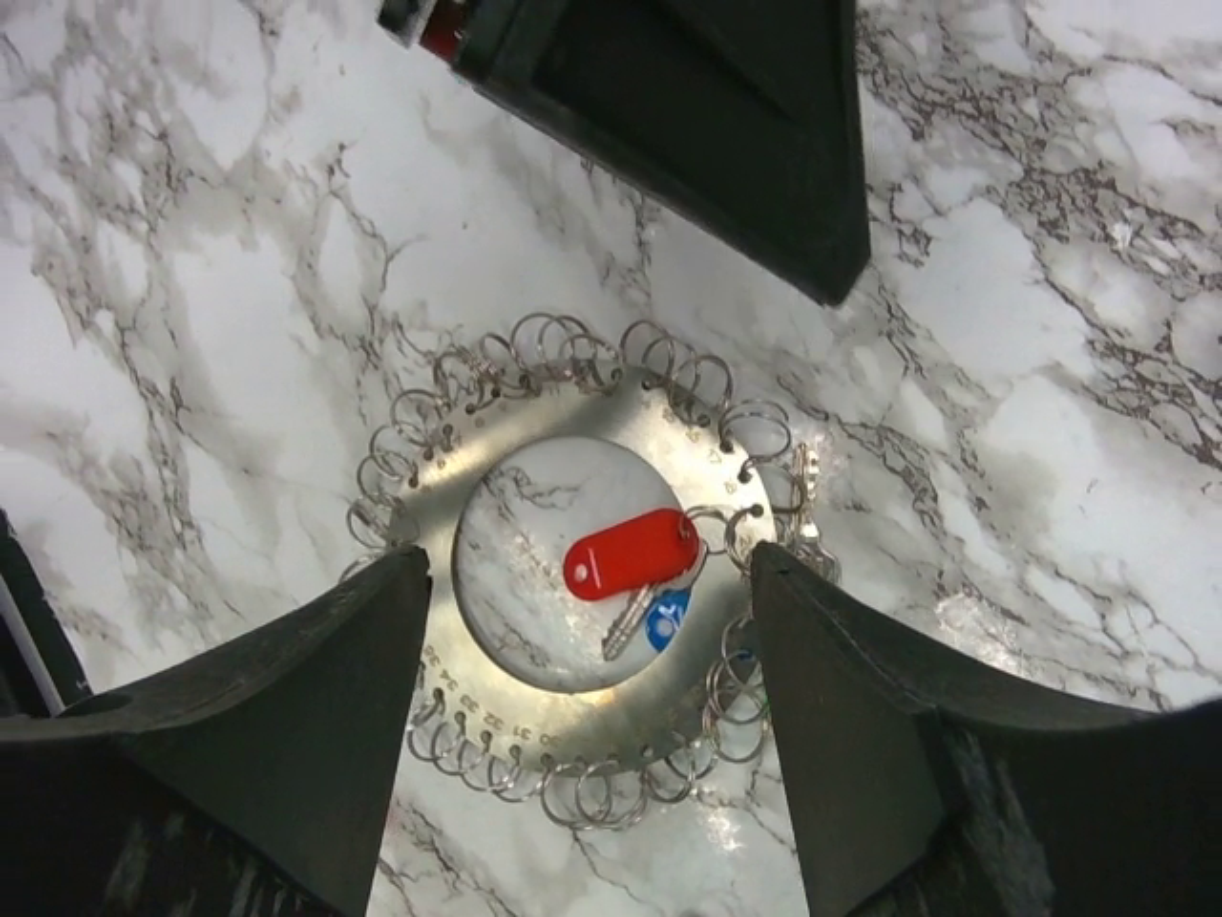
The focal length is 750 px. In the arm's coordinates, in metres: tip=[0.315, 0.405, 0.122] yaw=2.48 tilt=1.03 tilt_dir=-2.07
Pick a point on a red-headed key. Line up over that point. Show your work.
Red-headed key: pixel (646, 549)
Where the gripper would land: (673, 563)
Error right in the picture: about -0.009 m
Error up in the picture: about 0.005 m
Picture right, in the arm's axes = (cos(yaw), sin(yaw)) = (cos(2.48), sin(2.48)) = (-0.789, 0.614)
Picture up, in the arm's axes = (-sin(yaw), cos(yaw)) = (-0.614, -0.789)
Move = error right * picture right + error up * picture up = -0.009 * (-0.789, 0.614) + 0.005 * (-0.614, -0.789) = (0.004, -0.009) m
Target = tip + move = (0.315, 0.405) + (0.004, -0.009) = (0.319, 0.396) m
Distance to move = sqrt(0.004^2 + (-0.009)^2) = 0.010 m
Lined up already (within 0.02 m)? 0.010 < 0.02, so yes
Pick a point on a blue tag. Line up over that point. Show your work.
Blue tag: pixel (669, 610)
Where the gripper would land: (673, 563)
Error right in the picture: about -0.002 m
Error up in the picture: about -0.015 m
Picture right, in the arm's axes = (cos(yaw), sin(yaw)) = (cos(2.48), sin(2.48)) = (-0.789, 0.614)
Picture up, in the arm's axes = (-sin(yaw), cos(yaw)) = (-0.614, -0.789)
Move = error right * picture right + error up * picture up = -0.002 * (-0.789, 0.614) + (-0.015) * (-0.614, -0.789) = (0.011, 0.011) m
Target = tip + move = (0.315, 0.405) + (0.011, 0.011) = (0.326, 0.416) m
Distance to move = sqrt(0.011^2 + 0.011^2) = 0.016 m
Lined up already (within 0.02 m)? 0.016 < 0.02, so yes
